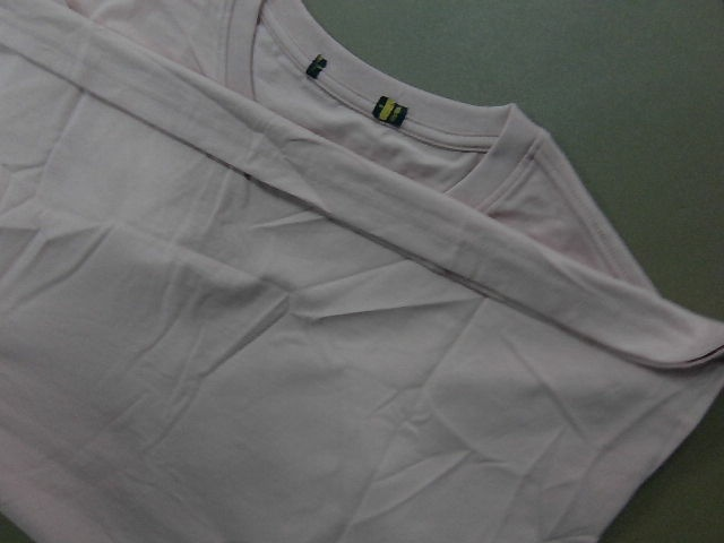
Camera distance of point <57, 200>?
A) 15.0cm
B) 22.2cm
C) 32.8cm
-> C) 32.8cm
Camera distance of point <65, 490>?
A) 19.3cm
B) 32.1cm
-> B) 32.1cm
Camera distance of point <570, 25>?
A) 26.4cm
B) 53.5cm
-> A) 26.4cm
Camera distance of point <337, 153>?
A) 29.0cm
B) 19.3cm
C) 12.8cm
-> A) 29.0cm
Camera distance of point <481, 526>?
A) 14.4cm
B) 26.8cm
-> B) 26.8cm
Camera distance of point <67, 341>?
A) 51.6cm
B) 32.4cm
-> B) 32.4cm
